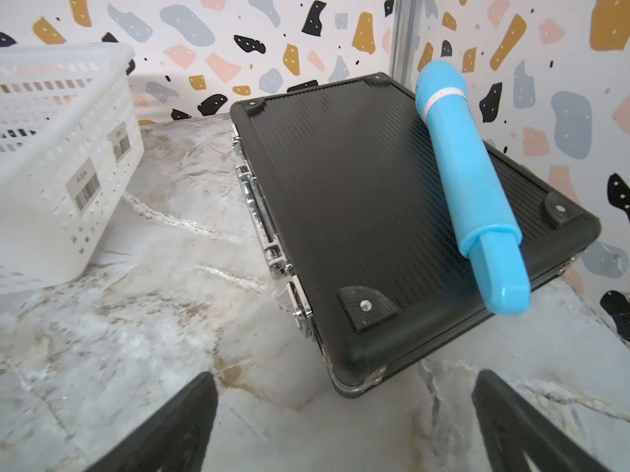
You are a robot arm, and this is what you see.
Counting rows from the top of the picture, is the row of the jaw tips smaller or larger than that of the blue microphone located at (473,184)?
larger

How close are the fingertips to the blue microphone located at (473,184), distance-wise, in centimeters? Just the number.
12.6

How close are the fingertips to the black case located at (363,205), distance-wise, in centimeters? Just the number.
11.7

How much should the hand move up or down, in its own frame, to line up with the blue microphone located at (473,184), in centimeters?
4.2 up

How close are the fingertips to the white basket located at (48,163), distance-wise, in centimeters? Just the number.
23.1

